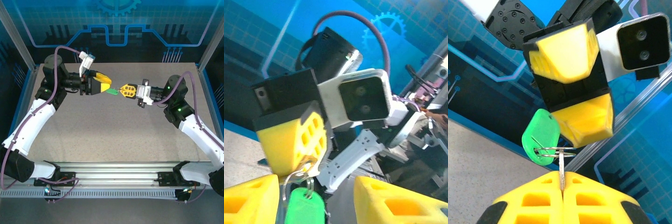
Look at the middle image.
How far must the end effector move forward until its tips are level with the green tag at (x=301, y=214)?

0.7 cm

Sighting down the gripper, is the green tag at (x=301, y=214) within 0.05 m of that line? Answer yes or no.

yes

